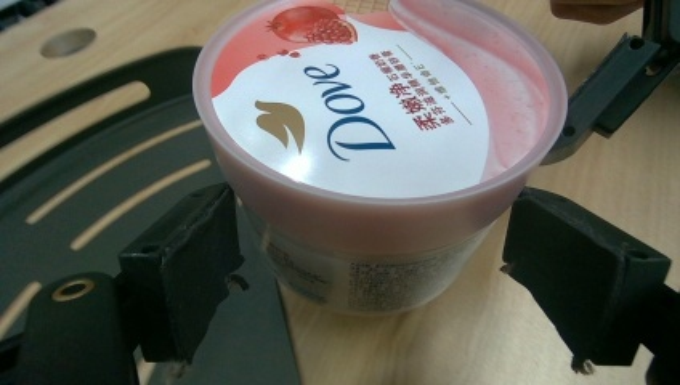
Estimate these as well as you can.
Q: At what distance from the camera does the spot at (486, 278) appear? Tell me briefly.
A: The depth is 16.2 cm.
Q: Give me the depth of the spot at (507, 366). Tell me briefly.
A: Depth: 14.1 cm.
Q: Tell me how far into the scene the spot at (539, 235) sits, measured from the camera. Tell me briefly.
A: Roughly 7.6 cm from the viewpoint.
Q: For this image, determine the depth of the spot at (79, 53). Tell me briefly.
A: It's about 31.0 cm away.
Q: Find the difference in distance from the camera, the spot at (618, 37) versus the spot at (473, 178). Tell me briefly.
A: I'd say 19.6 cm.
Q: Report the point-to-point distance between the spot at (79, 53) and the spot at (618, 37). Tell me briefly.
A: roughly 44.7 cm
Q: Distance of the spot at (473, 178) relative to the spot at (486, 278)? Tell me briefly.
A: 11.6 cm or so.
Q: Based on this photo, what's the distance between the spot at (539, 235) and the spot at (294, 308)? Tell me briefly.
A: That's roughly 11.6 cm.
